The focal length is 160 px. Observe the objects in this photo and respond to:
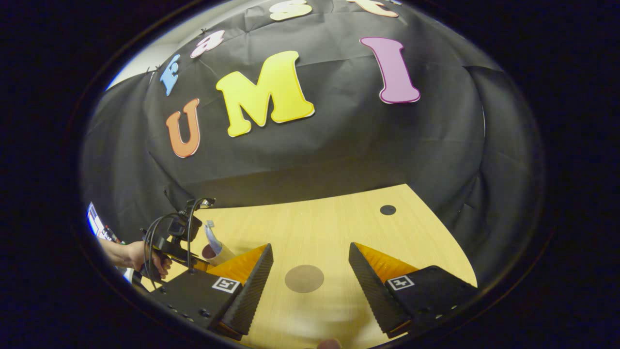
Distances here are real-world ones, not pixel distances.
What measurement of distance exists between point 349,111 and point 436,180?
18.74 inches

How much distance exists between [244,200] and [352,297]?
622 mm

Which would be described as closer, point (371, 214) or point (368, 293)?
point (368, 293)

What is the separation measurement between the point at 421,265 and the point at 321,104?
58.1 cm

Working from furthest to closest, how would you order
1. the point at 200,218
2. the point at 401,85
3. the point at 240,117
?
the point at 200,218, the point at 240,117, the point at 401,85

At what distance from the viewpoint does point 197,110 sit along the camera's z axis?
1.693 feet

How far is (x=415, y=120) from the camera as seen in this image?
16.31 inches

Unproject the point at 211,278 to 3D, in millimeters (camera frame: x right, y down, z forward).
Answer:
(-60, 62, 70)

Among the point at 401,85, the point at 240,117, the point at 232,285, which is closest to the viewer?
the point at 232,285

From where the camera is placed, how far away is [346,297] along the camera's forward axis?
239mm

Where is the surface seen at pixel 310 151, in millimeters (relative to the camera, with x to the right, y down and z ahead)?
(9, -150, 538)

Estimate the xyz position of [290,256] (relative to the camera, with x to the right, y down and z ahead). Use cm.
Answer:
(-4.4, 19.7, 38.4)

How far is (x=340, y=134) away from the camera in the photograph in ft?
1.628

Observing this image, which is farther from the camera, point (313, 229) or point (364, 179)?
point (364, 179)

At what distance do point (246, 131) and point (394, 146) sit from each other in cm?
54.5

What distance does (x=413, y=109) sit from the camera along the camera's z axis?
1.294 ft

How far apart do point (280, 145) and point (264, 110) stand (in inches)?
6.27

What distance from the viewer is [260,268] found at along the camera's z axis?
0.348ft

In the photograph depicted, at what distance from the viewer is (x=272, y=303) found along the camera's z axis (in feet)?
0.839

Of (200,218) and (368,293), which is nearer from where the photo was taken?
(368,293)

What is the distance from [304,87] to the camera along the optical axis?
17.11 inches

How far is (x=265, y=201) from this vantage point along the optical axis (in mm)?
676

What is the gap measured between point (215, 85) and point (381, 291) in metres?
0.820
